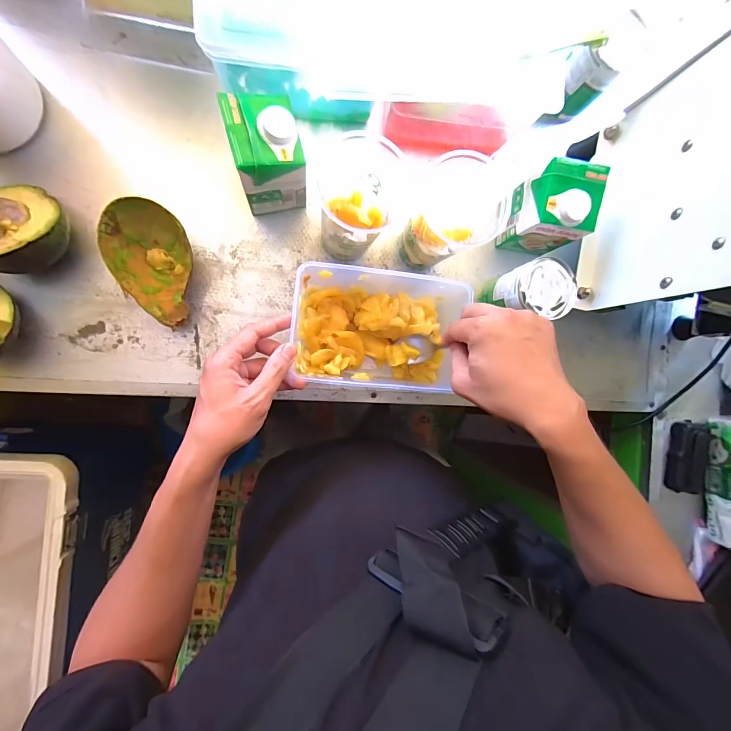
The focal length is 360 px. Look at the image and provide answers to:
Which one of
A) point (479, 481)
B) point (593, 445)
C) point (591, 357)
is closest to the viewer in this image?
point (593, 445)

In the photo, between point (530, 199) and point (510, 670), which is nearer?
point (510, 670)

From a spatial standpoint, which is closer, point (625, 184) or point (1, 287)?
point (1, 287)

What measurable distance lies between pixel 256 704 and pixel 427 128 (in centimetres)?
58.3

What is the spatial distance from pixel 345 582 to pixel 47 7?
701mm

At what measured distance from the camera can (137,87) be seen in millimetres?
439

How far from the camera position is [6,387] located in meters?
0.417

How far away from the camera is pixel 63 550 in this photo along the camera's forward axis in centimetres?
48.8

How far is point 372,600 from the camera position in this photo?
0.243 meters

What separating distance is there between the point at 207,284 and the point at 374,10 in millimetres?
401

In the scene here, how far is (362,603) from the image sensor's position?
0.241m

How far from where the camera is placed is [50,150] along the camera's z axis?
42.0 cm

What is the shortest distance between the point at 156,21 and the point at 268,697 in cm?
65.8

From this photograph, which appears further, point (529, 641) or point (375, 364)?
point (375, 364)

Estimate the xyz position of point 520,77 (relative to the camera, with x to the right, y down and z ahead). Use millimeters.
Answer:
(207, -384, 476)

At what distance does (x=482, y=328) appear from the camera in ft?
1.000

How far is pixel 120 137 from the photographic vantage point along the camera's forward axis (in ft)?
1.416

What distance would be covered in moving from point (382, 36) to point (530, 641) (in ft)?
2.111

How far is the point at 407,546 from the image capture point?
0.855 feet

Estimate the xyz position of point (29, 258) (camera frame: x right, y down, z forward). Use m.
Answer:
(-0.353, -0.113, 0.375)

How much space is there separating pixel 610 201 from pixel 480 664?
1.734 feet

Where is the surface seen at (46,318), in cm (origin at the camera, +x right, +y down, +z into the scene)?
(-37.8, -5.5, 42.2)

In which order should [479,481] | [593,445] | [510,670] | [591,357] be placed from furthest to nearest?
[479,481]
[591,357]
[593,445]
[510,670]
